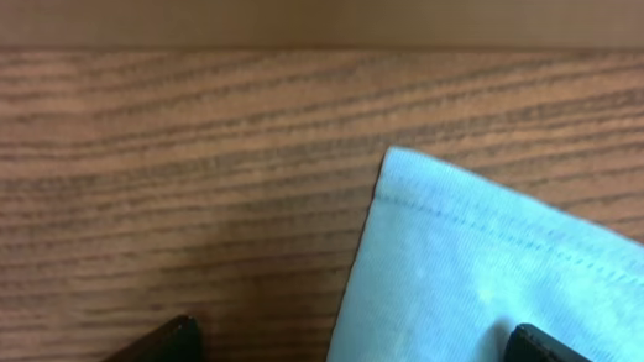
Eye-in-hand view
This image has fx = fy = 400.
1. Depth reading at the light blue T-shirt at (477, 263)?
The estimated depth of the light blue T-shirt from the camera is 109 mm.
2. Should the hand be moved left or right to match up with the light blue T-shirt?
With respect to the fingers, the light blue T-shirt is located on the right.
